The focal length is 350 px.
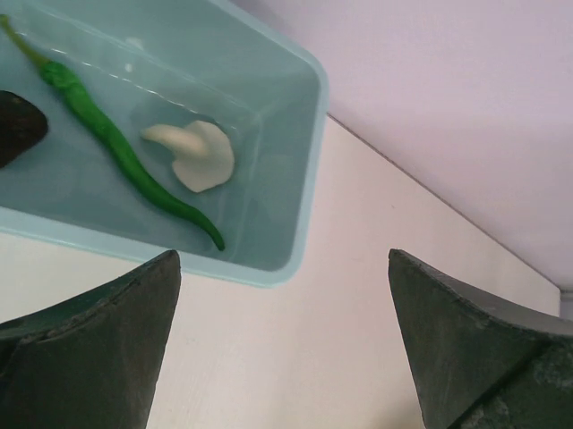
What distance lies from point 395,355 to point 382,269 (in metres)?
0.13

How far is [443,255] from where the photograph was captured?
610 millimetres

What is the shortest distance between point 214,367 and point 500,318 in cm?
35.3

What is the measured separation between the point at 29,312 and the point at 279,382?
267mm

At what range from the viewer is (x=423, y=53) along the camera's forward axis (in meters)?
0.38

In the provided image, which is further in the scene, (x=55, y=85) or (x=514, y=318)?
(x=55, y=85)

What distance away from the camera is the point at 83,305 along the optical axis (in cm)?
8.7

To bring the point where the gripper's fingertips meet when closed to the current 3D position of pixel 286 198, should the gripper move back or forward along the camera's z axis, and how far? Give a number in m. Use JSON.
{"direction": "forward", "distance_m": 0.159}

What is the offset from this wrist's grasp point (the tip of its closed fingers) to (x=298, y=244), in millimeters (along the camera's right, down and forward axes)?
(10, 5, 129)

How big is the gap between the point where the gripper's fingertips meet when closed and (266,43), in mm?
228

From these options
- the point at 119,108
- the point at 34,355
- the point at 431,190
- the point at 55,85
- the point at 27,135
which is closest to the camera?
the point at 34,355

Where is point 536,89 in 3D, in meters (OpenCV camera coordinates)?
(0.271, -0.137, 0.377)

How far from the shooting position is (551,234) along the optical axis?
639 mm

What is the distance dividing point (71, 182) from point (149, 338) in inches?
10.68

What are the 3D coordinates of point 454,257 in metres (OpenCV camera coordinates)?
(0.298, 0.077, 0.626)

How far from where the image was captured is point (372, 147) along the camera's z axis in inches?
22.52

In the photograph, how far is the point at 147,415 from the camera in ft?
0.37

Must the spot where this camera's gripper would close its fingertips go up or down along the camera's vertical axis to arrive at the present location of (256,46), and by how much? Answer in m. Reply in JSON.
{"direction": "up", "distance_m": 0.168}

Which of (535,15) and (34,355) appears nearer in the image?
(34,355)

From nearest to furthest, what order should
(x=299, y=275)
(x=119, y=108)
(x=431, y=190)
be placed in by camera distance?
(x=119, y=108)
(x=299, y=275)
(x=431, y=190)

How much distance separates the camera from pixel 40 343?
6.5 centimetres

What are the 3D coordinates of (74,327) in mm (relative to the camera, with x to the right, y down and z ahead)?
(-46, 24, 75)

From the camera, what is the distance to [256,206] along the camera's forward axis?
13.96 inches

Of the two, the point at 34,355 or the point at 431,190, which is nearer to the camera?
the point at 34,355

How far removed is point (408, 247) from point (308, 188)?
0.33m

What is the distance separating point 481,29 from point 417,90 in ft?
0.34

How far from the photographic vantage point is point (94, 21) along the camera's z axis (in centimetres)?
30.0
